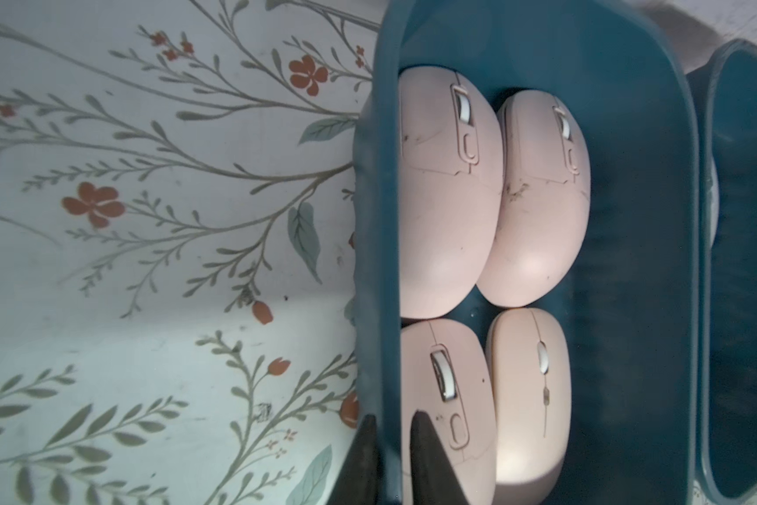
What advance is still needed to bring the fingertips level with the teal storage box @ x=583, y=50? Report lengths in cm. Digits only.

9

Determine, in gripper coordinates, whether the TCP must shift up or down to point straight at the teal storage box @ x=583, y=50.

up

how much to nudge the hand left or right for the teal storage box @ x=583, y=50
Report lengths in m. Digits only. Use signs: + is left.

-0.08

